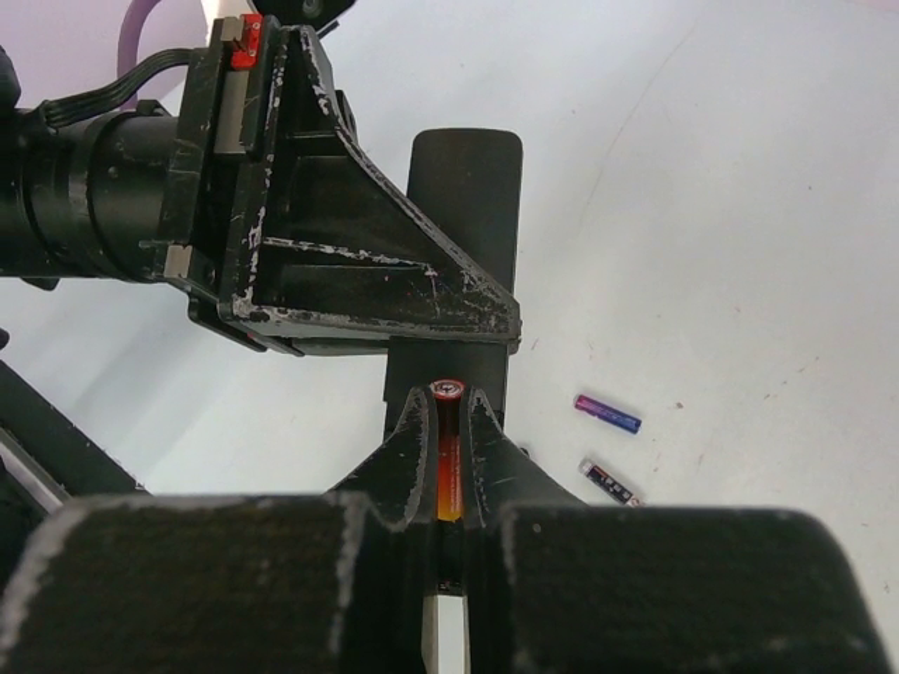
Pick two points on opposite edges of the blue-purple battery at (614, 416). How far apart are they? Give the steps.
Actual size ≈ 4.4 cm
Edge pixels: (575, 399), (639, 427)
Size in pixels = sqrt((639 - 575)^2 + (427 - 399)^2) = 70 px
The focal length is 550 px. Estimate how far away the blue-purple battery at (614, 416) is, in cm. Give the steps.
Distance from the camera = focal length * actual size / size in pixels = 550 * 4.4 / 70 = 34.6 cm
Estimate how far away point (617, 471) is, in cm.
34.5
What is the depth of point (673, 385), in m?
0.365
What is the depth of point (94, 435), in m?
0.396
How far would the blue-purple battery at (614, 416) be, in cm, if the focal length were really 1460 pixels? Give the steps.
Distance from the camera = focal length * actual size / size in pixels = 1460 * 4.4 / 70 = 91.8 cm
